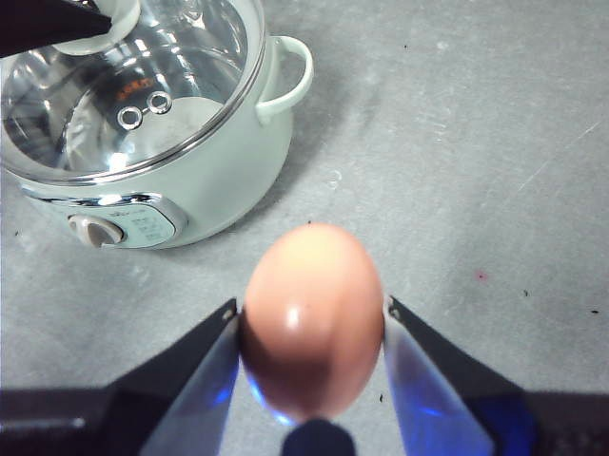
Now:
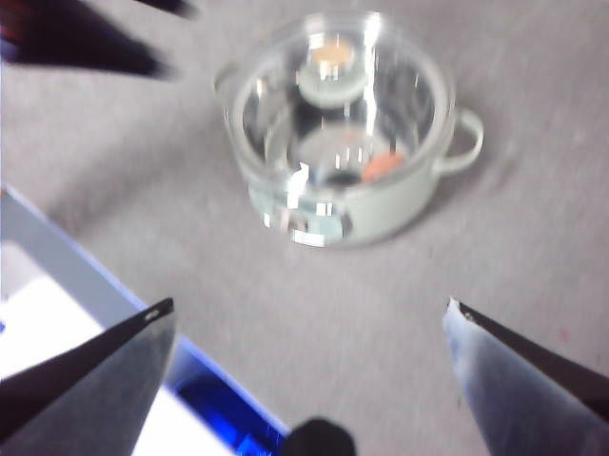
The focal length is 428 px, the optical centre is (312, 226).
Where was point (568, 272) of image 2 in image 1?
[466, 199]
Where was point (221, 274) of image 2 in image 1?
[51, 324]
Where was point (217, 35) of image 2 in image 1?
hidden
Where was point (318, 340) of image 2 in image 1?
hidden
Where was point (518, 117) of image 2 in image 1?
[371, 42]
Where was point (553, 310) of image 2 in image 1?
[460, 248]
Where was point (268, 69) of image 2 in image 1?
hidden
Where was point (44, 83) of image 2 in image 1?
out of view
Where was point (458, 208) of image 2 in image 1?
[328, 161]
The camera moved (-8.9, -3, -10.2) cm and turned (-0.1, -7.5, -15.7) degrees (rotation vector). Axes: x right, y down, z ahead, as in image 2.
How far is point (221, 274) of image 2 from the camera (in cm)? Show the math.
In image 1: (51, 324)
Lens distortion: small
Corrected for the turn = (51, 324) rotated by (0.1, 7.5, 15.7) degrees = (107, 255)
Shift in x = 107 - 221 = -114 px
Pixels from centre = 107 - 312 = -205 px
Depth = (focal length · move right - pixels from centre · move ahead) / shift = (428 · (-8.9) - (-205) · (-10.2)) / (-114) = (-3809.2 - 2091) / (-114) = -5900.2 / (-114) = 51.8 cm
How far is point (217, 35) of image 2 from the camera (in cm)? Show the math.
In image 1: hidden, so can't triangulate
Estimated depth ≈ 70.5 cm
